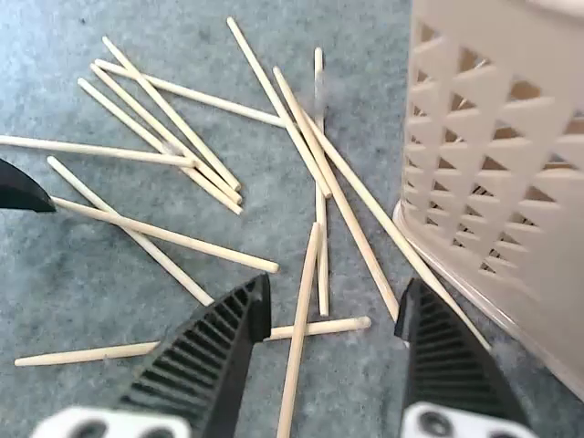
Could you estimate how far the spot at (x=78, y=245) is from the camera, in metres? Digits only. 0.254
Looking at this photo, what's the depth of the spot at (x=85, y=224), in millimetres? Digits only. 261
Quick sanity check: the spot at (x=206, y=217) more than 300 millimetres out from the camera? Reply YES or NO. NO
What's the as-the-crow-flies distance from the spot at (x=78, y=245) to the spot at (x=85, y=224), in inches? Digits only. 0.6
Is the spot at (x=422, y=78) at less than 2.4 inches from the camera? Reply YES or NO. NO
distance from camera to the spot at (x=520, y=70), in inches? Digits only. 4.0
